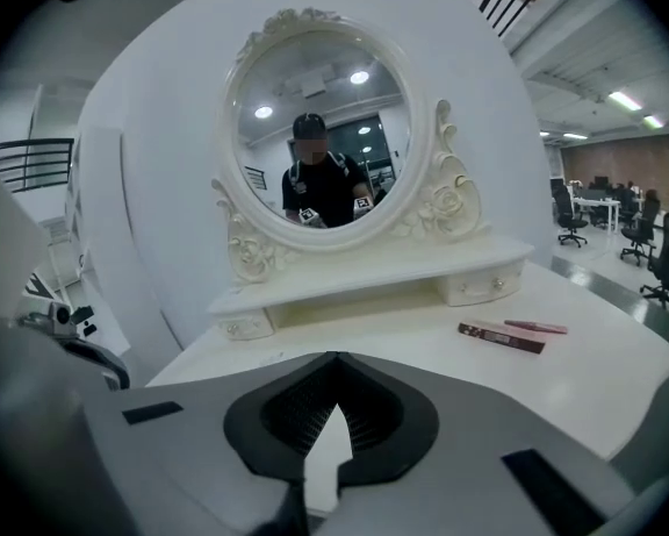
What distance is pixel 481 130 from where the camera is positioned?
0.875 ft

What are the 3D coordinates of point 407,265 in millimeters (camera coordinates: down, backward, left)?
(-4, -329, -142)

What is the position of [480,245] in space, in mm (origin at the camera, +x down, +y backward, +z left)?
(-46, -302, -306)

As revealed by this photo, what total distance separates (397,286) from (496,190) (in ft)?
1.118

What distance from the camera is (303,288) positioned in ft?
1.186

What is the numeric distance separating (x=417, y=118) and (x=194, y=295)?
938 millimetres

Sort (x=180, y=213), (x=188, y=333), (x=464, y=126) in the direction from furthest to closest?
(x=188, y=333)
(x=180, y=213)
(x=464, y=126)

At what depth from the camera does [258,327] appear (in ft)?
1.249

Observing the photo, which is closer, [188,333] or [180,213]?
[180,213]

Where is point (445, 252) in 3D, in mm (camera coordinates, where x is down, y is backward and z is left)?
(-32, -331, -233)

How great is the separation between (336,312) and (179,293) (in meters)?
0.729

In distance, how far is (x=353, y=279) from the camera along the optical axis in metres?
0.335

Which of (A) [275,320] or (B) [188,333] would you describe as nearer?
(A) [275,320]

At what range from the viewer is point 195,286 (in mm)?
599

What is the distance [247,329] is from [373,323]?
28.7cm

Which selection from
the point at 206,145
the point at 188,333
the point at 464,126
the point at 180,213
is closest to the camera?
the point at 464,126

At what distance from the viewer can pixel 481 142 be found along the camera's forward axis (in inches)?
10.84

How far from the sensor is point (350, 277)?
35.7cm

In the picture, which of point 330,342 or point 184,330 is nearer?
point 330,342

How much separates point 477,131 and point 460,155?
8.5 cm

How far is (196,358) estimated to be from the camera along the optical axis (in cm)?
35.3

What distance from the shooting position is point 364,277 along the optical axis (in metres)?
0.331

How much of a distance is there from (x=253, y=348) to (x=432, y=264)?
16.19 inches
